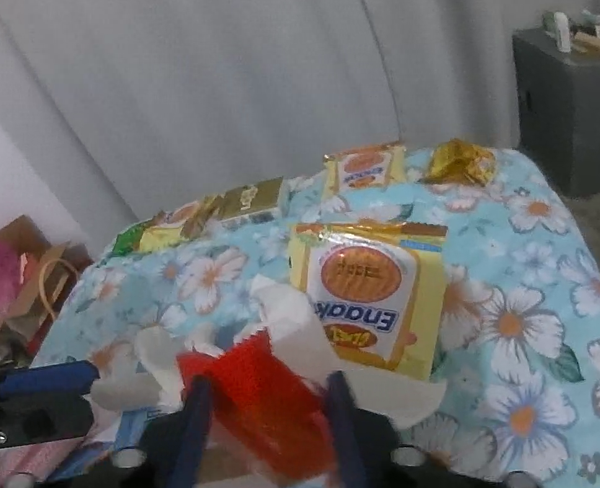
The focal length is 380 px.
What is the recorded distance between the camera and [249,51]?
3.022 feet

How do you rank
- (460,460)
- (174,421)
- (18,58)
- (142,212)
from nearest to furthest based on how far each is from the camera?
(174,421) < (460,460) < (18,58) < (142,212)

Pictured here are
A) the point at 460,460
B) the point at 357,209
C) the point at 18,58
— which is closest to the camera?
the point at 460,460

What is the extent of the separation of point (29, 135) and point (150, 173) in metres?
0.422

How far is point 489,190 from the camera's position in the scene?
315 millimetres

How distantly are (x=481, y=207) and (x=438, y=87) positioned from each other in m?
0.767

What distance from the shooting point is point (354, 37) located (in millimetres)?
899

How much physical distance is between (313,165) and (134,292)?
0.824 meters

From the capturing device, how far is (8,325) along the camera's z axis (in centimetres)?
88.5

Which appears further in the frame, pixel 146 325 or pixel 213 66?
pixel 213 66

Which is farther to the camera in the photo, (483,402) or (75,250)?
(75,250)

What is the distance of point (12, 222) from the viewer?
1.002 metres

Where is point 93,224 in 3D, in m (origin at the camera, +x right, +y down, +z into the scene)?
(-0.668, -0.081, 1.129)

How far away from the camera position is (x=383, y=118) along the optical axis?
1.051 meters

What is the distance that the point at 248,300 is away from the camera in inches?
12.35

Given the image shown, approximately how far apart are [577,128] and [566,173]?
0.153m

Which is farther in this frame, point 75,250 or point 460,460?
point 75,250

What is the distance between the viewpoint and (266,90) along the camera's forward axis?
992 mm

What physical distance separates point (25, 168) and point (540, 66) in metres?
1.465

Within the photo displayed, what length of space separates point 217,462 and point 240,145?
1.054 meters

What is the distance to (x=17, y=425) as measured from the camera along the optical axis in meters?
0.115

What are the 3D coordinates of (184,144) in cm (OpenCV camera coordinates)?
(-34.0, -30.6, 109.9)

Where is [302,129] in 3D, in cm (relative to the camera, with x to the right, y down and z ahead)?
(1.1, -32.6, 106.0)
